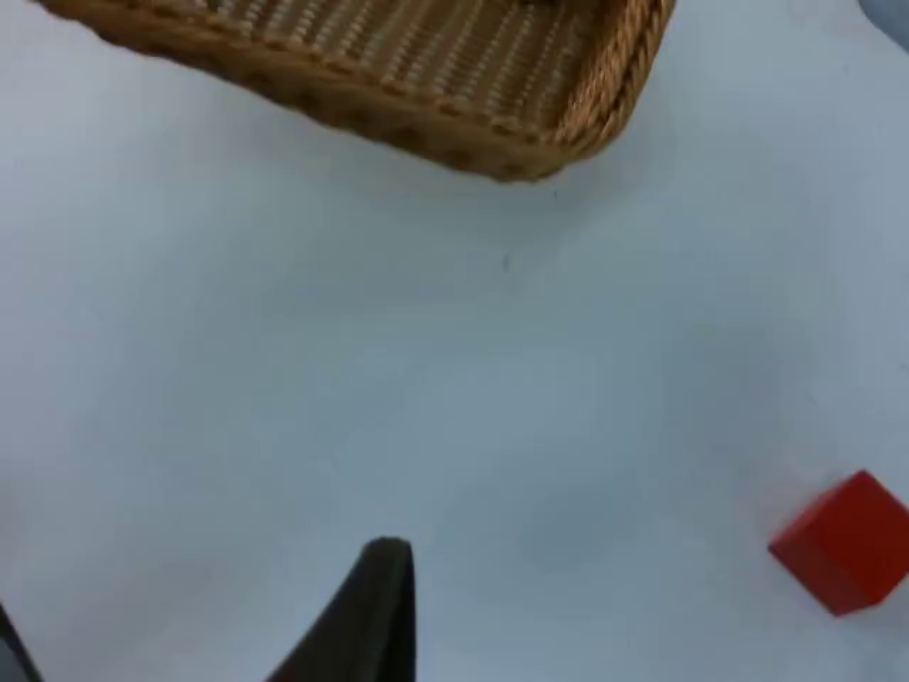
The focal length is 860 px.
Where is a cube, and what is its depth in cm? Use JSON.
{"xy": [850, 542], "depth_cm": 42.3}
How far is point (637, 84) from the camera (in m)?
0.411
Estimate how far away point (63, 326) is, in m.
0.503
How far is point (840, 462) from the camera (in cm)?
49.1
